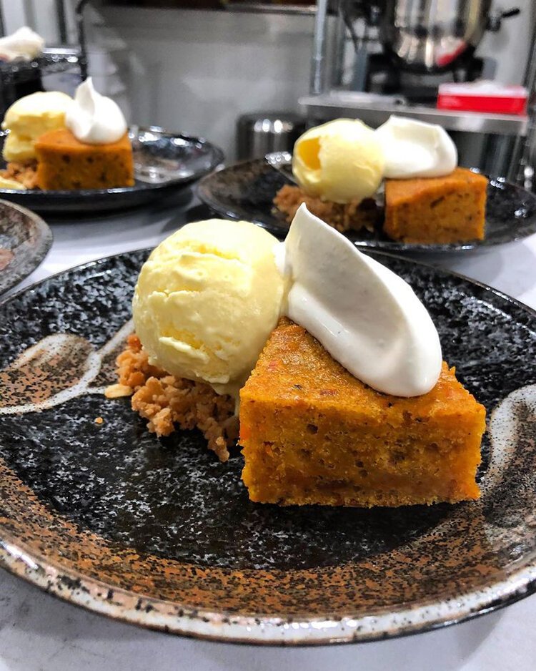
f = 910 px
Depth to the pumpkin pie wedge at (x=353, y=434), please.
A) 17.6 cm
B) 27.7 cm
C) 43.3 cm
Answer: B
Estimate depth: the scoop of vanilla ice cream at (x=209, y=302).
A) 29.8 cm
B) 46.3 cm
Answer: A
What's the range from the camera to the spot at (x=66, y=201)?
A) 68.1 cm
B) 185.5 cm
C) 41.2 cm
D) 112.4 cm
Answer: C
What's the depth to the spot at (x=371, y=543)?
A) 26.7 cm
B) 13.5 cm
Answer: A
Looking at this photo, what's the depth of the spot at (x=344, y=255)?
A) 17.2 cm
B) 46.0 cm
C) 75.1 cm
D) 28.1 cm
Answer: D
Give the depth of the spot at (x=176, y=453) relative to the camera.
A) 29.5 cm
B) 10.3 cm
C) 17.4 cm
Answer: A
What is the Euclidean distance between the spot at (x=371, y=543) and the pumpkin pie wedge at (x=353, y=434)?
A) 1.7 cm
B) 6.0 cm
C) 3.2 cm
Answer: C
